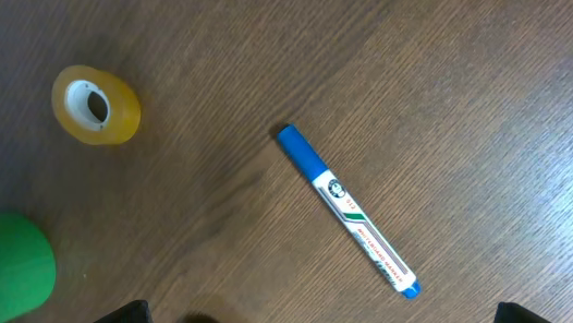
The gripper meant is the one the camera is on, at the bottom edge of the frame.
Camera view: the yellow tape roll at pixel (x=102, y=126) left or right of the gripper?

left

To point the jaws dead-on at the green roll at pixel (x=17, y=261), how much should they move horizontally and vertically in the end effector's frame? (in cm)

left by 23.3cm, down by 8.8cm

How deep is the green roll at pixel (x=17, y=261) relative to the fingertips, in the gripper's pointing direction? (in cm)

~14.4cm

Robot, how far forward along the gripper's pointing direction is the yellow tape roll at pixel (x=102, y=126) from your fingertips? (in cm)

~17.1cm

